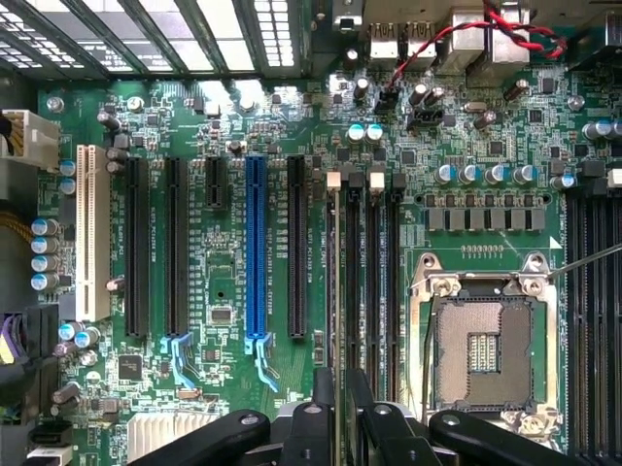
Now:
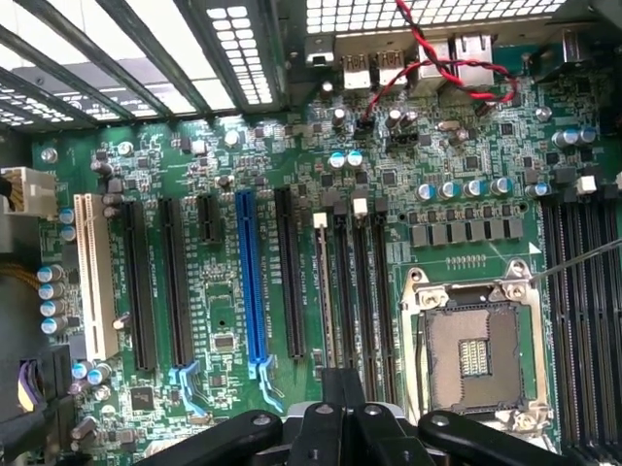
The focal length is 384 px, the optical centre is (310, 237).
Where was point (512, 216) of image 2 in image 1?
[534, 208]
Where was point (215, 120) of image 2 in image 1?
[231, 83]
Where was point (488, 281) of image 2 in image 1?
[504, 273]
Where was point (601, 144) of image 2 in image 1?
out of view
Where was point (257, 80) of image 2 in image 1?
[281, 38]
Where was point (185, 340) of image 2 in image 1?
[180, 309]
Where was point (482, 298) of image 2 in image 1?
[496, 291]
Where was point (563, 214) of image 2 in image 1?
[588, 209]
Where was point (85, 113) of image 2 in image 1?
[96, 61]
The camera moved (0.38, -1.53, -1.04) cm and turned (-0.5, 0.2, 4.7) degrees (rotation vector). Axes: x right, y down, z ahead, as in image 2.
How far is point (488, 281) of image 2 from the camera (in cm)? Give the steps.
Match in image 1: (504, 273)
Lens distortion: small
Without the rotation = (504, 273) rotated by (0.5, -0.2, -4.7) degrees = (504, 254)
Disparity in y = 254 - 281 = -27 px
Pixels from centre = 254 - 237 = 17 px
Depth = (focal length × move down - pixels from centre × move ahead) / disparity = (384 × (-1.53) - 17 × (-1.04)) / (-27) = (-587.52 - (-17.68)) / (-27) = -569.84 / (-27) = 21.1 cm
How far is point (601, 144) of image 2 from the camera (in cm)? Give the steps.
Match in image 1: out of view, so can't triangulate
Depth ≈ 20.8 cm
